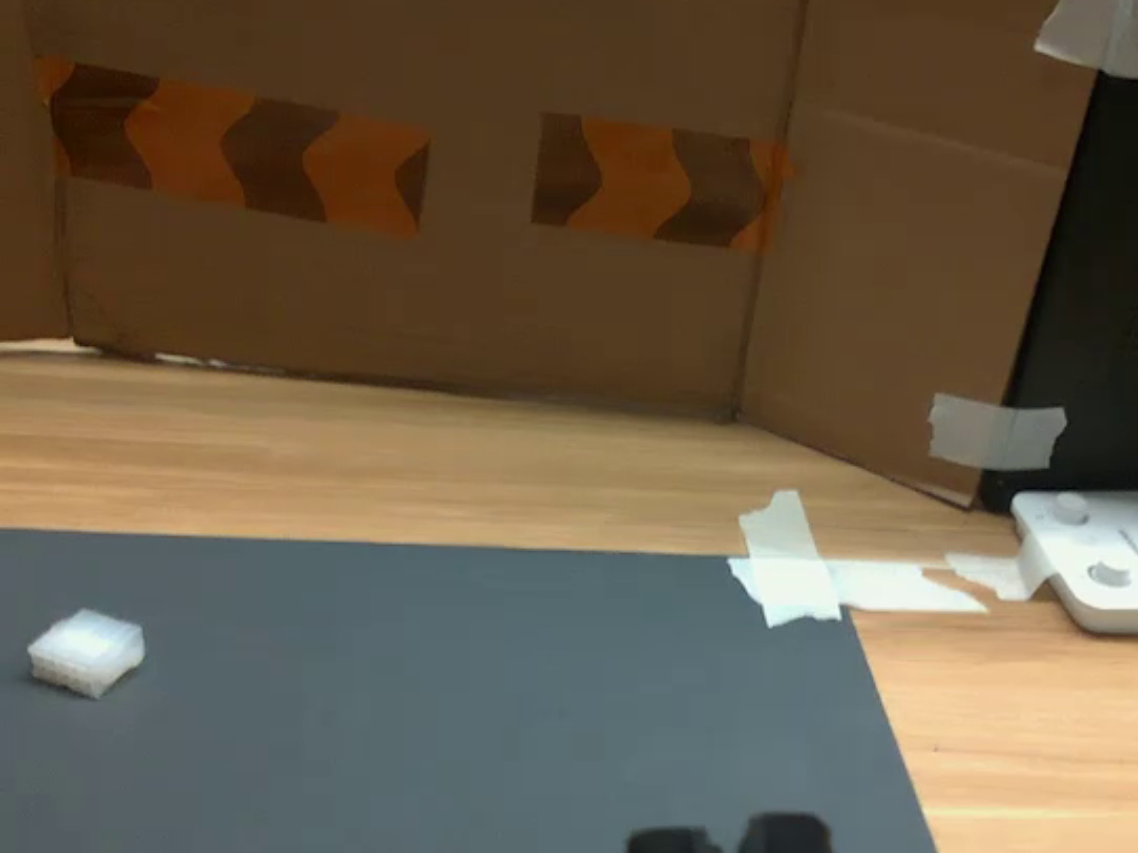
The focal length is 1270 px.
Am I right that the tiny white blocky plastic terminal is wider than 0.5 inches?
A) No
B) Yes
B
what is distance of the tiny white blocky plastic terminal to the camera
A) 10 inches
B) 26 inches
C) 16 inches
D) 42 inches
C
